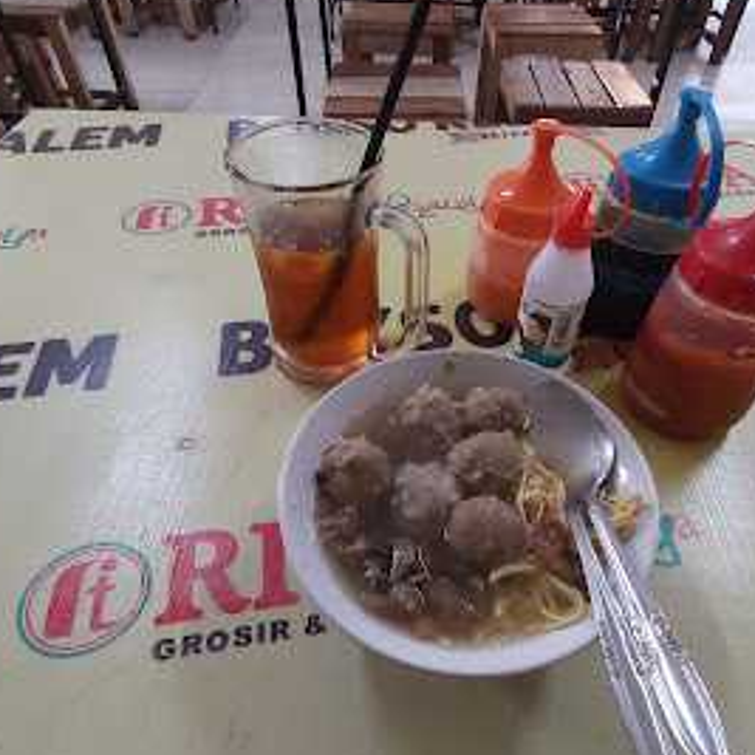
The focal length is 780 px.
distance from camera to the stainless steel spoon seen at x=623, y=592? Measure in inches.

12.6

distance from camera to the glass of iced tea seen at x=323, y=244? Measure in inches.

17.2

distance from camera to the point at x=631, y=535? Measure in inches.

13.2

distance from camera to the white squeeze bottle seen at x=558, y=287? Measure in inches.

16.1

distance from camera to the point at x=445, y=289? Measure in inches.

21.8

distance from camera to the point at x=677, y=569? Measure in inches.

15.5

